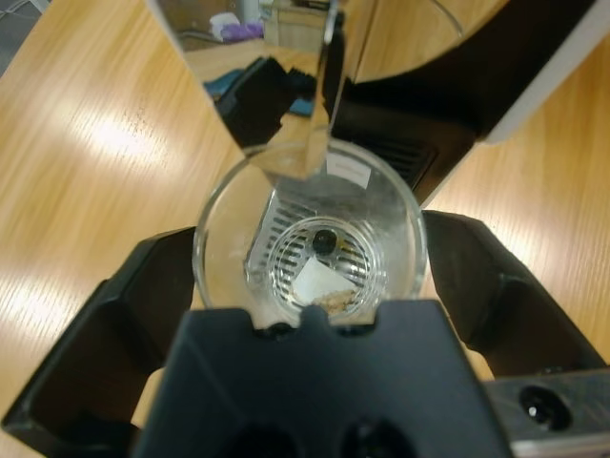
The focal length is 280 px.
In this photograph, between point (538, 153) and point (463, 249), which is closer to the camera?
point (463, 249)

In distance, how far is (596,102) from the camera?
197 millimetres

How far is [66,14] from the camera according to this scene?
0.867 ft

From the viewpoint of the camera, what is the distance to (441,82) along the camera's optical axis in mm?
62

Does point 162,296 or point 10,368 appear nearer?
point 162,296

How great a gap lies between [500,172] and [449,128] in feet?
0.498

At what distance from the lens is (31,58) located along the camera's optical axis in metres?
0.257

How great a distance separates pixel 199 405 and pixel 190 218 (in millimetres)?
186

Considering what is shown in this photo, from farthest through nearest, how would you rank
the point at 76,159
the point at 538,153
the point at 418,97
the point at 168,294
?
the point at 76,159, the point at 538,153, the point at 168,294, the point at 418,97

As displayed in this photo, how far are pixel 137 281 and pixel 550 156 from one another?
0.252 meters

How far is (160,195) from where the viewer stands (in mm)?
214

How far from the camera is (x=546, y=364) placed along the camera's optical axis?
65 millimetres

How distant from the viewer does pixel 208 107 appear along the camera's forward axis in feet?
0.742

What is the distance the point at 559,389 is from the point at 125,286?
95 millimetres

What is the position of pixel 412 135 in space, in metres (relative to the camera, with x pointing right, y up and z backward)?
(0.029, 0.032, -0.082)

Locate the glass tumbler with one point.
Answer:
[311,244]

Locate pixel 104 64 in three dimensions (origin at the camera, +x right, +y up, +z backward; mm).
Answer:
(-183, 162, -246)

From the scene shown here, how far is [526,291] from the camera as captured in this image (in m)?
0.070
